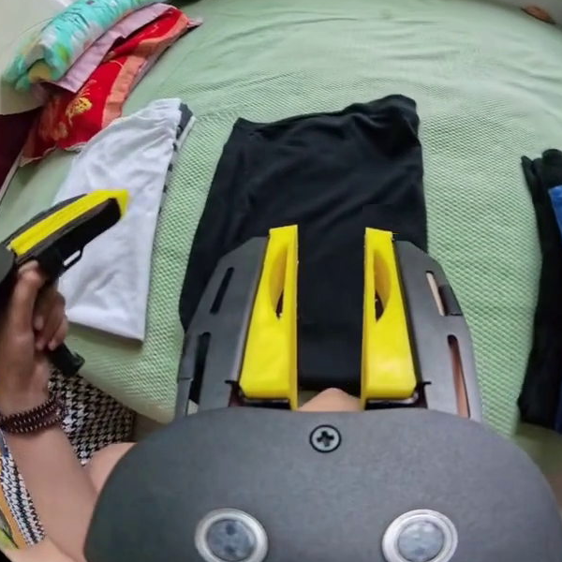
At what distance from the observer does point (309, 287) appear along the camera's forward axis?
1.090 ft

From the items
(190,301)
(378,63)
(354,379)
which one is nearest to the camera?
(354,379)

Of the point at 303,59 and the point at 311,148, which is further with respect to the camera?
the point at 303,59

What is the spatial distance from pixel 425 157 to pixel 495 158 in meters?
0.135

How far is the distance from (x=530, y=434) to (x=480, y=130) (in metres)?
0.506

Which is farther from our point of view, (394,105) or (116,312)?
(116,312)

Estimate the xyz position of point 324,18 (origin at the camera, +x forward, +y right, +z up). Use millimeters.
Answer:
(537, 90, 797)

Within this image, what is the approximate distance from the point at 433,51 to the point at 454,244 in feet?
1.841

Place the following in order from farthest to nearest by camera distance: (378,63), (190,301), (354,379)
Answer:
(378,63)
(190,301)
(354,379)

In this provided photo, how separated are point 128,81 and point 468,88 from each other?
89.8cm

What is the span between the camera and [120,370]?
389mm

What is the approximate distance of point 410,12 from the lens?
19.81 inches

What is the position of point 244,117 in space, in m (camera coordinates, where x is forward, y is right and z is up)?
(0.436, -0.080, 0.303)

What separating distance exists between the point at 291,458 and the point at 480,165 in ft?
1.554

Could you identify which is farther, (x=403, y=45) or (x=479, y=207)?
(x=403, y=45)

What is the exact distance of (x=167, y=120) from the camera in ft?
1.287

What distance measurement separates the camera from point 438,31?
447mm

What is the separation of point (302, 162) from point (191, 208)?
7.51 inches

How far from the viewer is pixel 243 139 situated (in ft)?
1.305

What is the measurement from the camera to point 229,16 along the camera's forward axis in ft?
2.153

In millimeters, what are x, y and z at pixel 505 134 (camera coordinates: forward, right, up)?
(311, 406, 263)

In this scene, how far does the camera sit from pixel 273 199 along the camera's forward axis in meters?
0.359

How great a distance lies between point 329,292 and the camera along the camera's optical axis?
0.326 meters
